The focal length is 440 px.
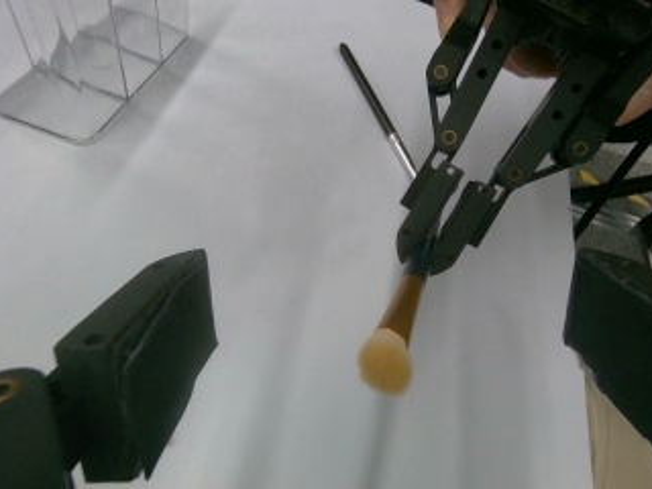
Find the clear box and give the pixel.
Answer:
(68, 51)

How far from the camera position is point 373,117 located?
1.040 ft

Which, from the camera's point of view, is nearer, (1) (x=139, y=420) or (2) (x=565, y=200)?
(1) (x=139, y=420)

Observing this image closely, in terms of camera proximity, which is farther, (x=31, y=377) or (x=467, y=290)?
(x=467, y=290)

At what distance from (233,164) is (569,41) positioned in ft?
0.603

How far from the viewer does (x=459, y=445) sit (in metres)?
0.204

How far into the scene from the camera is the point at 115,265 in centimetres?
21.6

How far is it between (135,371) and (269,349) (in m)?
0.147

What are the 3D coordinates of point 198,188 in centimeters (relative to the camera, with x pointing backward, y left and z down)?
(-25.1, 7.1, -3.1)

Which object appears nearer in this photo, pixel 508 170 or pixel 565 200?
pixel 508 170

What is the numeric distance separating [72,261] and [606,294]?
216 mm

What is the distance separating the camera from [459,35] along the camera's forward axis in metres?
0.145

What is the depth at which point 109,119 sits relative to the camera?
0.851 ft

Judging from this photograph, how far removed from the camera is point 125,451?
0.066 meters

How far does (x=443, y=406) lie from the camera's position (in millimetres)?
212

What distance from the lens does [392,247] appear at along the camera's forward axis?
0.258m

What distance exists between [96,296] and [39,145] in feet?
0.324

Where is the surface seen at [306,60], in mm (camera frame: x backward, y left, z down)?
(-335, 14, -140)
